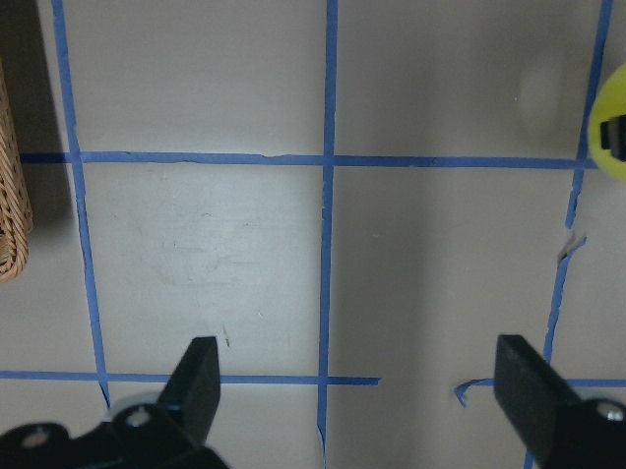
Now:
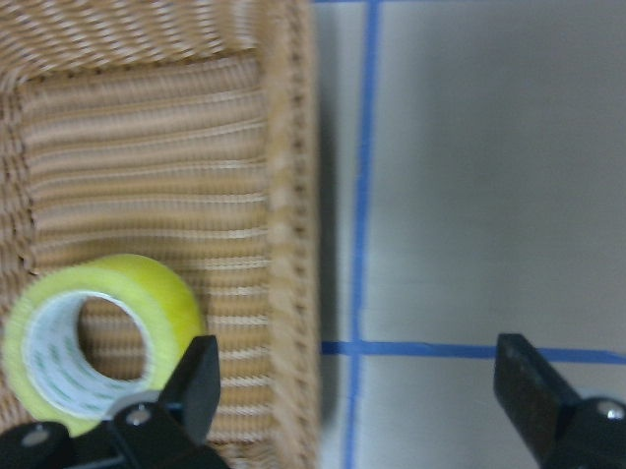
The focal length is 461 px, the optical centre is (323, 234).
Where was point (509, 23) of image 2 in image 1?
out of view
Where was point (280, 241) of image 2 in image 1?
out of view
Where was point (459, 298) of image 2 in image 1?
[146, 116]
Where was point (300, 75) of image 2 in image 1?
out of view
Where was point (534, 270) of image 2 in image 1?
[198, 93]
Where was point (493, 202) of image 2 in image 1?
[161, 37]
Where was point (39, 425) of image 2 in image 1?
on the gripper
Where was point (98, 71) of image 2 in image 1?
out of view
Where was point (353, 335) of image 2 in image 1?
[71, 147]
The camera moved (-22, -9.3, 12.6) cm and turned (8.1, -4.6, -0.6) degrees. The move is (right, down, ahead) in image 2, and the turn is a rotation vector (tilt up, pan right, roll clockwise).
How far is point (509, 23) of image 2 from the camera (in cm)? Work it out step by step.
In image 1: out of view, so can't triangulate
Depth: about 29.1 cm
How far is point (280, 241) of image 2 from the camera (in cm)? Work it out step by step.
In image 1: out of view, so can't triangulate
Depth: about 28.8 cm
